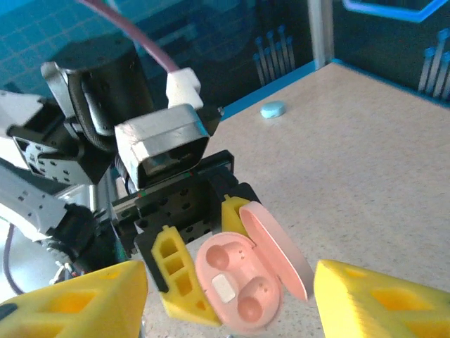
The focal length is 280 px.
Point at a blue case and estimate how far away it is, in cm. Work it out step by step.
Pixel: (273, 110)
Edges: (261, 112), (285, 106)
Size in the image = √((285 − 261)² + (112 − 106)²) = 25 px
True size ≈ 6.2 cm
Depth = focal length × true size ÷ size in the image = 280 × 6.2 ÷ 25 = 69.4 cm
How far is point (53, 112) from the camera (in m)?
0.267
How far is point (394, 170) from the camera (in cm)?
49.6
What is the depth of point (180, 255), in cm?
16.5
